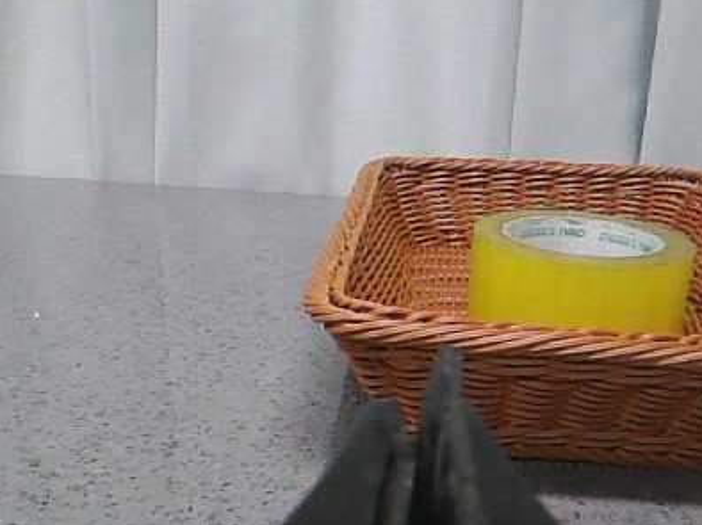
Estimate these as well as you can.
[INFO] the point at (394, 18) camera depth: 75.3 cm.
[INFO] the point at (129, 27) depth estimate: 77.2 cm.
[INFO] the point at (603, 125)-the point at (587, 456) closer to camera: The point at (587, 456).
